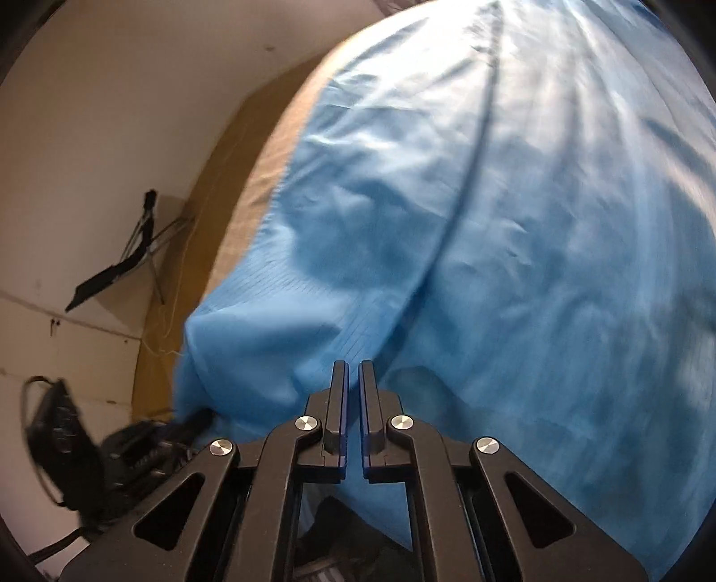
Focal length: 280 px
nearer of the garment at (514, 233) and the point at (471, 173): garment at (514, 233)
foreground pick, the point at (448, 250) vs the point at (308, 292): point at (448, 250)
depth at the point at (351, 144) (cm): 20.3
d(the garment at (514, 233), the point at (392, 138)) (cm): 12.3
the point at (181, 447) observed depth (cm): 14.1
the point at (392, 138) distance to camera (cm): 18.0
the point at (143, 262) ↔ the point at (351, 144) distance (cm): 199.7
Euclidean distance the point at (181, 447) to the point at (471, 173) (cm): 25.0
